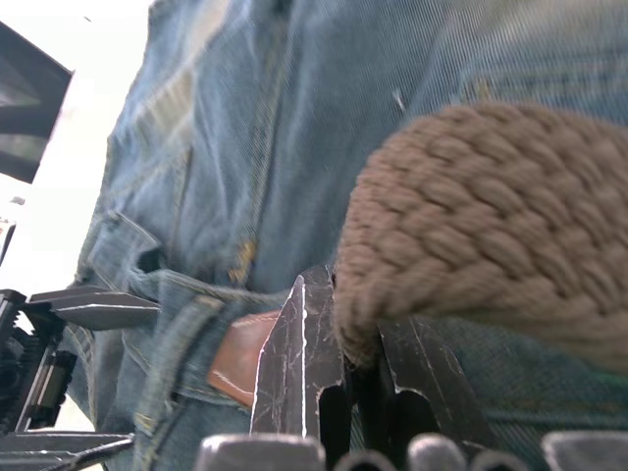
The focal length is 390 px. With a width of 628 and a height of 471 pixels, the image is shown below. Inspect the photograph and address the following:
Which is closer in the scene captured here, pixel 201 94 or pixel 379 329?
pixel 379 329

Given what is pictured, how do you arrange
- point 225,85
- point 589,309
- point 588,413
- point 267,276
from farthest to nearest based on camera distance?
point 225,85 > point 267,276 > point 588,413 > point 589,309

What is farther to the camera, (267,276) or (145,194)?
(145,194)

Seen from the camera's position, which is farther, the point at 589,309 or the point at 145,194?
the point at 145,194

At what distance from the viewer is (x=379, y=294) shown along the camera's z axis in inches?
2.13

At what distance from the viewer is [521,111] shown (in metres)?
0.056

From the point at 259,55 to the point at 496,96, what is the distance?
11.9 cm

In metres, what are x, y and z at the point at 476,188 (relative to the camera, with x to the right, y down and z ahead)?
(0.023, -0.006, 0.053)

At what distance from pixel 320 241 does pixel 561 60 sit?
0.094 m

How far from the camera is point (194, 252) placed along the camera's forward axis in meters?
0.198

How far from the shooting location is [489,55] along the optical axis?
0.386 ft

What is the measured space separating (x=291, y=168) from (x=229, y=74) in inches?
3.07

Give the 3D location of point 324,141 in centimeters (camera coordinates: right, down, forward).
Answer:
(0.4, -3.7, 15.4)

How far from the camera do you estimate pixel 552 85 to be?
108 mm

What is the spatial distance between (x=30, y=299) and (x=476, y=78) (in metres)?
0.226

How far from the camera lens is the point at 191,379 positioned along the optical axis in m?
0.153

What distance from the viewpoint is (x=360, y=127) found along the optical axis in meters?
0.146

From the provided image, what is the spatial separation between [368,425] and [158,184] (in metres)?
0.225

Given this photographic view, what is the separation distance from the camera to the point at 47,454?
5.85 inches

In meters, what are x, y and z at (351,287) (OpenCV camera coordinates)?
(0.006, 0.008, 0.057)

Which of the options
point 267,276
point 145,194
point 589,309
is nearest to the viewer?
point 589,309

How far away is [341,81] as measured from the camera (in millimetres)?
151

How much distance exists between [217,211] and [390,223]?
149 mm
